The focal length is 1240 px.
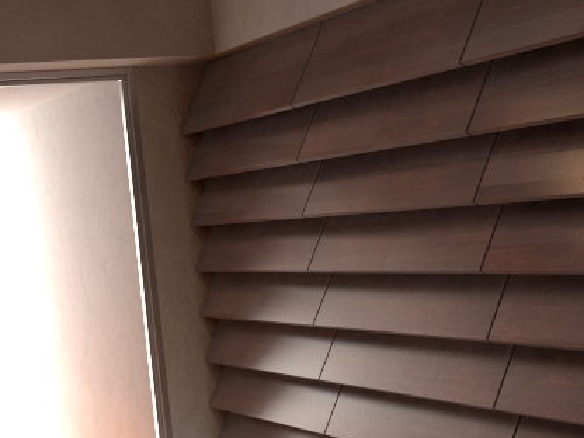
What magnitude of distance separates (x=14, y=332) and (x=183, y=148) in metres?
1.02

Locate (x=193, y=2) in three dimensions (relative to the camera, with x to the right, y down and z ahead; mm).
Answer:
(-391, -855, 4915)

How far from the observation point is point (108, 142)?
5030 millimetres

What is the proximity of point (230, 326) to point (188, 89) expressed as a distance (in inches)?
39.3

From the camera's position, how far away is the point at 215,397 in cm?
513

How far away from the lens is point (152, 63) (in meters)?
5.04

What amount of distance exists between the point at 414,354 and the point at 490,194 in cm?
71

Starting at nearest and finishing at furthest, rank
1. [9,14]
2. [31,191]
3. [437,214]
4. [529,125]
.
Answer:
[529,125] → [437,214] → [9,14] → [31,191]

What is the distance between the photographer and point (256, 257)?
4.68 metres

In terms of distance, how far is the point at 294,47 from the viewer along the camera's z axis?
14.7 feet

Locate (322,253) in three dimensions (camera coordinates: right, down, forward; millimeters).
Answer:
(102, 117, 4243)

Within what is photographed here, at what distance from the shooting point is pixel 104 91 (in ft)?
16.5

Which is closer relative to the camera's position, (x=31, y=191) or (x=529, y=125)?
(x=529, y=125)

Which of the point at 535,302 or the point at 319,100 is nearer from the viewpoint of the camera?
the point at 535,302

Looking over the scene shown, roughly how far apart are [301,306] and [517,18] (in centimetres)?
153

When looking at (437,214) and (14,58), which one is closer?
(437,214)

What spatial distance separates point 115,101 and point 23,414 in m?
1.31

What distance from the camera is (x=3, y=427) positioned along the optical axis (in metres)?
4.78

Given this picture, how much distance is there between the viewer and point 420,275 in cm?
384

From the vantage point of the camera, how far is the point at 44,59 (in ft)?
15.2

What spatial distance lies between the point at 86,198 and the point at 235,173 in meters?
0.61

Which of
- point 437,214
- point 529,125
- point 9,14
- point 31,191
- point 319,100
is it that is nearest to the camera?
point 529,125

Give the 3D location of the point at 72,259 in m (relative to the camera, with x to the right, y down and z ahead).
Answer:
(-0.88, 0.16, 4.94)
